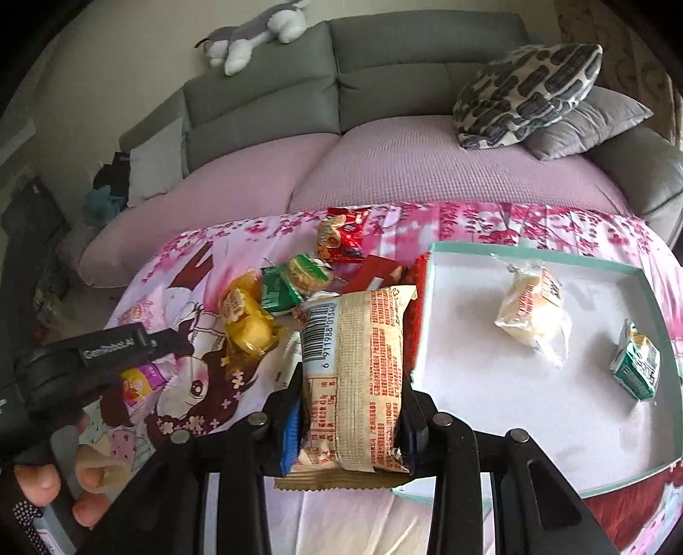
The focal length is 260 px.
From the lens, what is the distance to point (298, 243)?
0.352 meters

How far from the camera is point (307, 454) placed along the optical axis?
8.4cm

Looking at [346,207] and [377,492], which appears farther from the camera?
[346,207]

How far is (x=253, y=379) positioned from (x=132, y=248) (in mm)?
820

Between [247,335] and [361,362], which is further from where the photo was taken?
[247,335]

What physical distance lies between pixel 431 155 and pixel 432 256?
0.987 feet

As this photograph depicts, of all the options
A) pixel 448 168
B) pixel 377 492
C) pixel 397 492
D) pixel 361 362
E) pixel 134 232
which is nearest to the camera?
pixel 361 362

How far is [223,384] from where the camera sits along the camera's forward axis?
239mm

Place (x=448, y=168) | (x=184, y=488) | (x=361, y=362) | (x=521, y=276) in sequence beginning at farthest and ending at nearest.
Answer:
(x=448, y=168) > (x=521, y=276) > (x=361, y=362) > (x=184, y=488)

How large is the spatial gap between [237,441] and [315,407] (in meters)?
0.032

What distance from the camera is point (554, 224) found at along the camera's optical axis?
10.64 inches

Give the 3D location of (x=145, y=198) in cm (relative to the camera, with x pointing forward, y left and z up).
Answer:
(93.5, 98.8, 50.3)

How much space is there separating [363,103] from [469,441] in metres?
0.984

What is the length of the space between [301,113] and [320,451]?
1042 millimetres

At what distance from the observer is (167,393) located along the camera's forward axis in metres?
0.244

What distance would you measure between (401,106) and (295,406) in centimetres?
93.6

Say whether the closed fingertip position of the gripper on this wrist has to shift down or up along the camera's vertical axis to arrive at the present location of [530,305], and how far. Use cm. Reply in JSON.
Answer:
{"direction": "up", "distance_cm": 3.3}

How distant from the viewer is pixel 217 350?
0.877 feet

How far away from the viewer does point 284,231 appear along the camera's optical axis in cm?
38.3

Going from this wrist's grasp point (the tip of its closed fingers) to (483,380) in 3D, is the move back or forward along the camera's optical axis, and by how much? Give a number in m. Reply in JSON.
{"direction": "forward", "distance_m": 0.055}

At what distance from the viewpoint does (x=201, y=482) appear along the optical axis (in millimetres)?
57

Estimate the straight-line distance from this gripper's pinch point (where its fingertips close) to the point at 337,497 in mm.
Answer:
113

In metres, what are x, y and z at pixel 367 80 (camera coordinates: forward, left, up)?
(0.674, -0.074, 0.767)

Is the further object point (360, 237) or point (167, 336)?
point (360, 237)

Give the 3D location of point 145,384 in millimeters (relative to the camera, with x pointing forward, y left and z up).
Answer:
(132, 135, -56)

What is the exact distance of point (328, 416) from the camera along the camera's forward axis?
0.284 ft

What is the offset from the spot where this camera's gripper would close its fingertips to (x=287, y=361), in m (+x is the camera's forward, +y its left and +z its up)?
(0.098, 0.054, -0.018)
